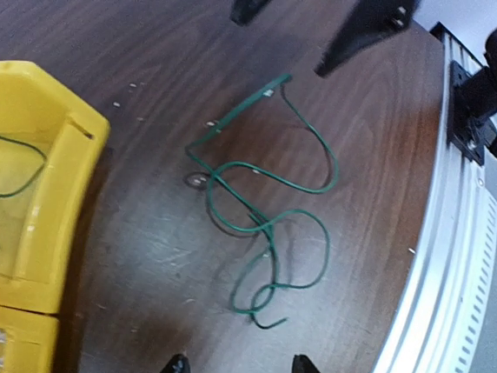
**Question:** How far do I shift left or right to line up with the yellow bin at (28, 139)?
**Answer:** left 15.7 cm

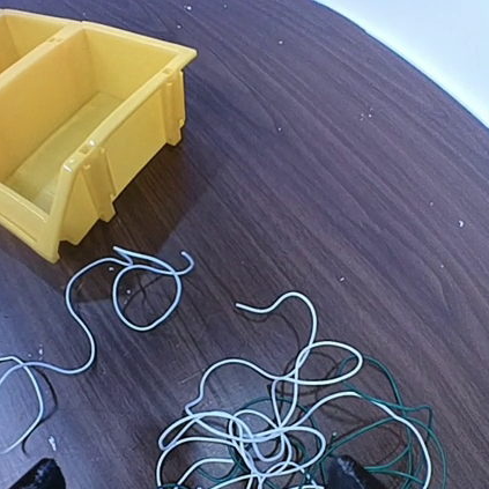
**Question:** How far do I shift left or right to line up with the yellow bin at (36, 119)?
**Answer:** left 13.2 cm

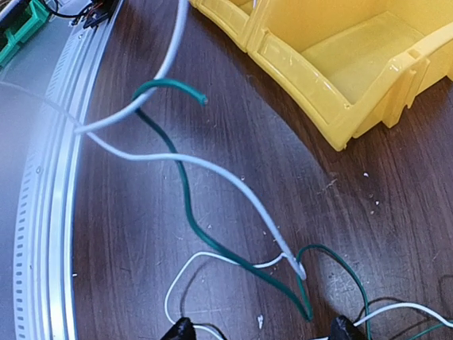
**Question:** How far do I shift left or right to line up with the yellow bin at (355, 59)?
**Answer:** right 8.5 cm

